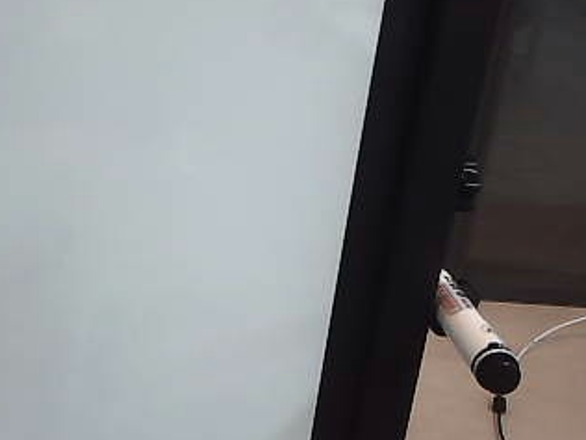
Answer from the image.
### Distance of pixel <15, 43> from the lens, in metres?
About 0.286 metres from the camera.

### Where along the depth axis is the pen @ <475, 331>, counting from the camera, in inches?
Somewhere near 12.1 inches.

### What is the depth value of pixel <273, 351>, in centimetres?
The depth is 34.7 centimetres.

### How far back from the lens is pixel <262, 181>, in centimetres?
31.7 centimetres, roughly.

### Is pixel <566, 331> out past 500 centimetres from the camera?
No

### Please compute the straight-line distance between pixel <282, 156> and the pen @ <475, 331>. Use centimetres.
It's about 9.3 centimetres.

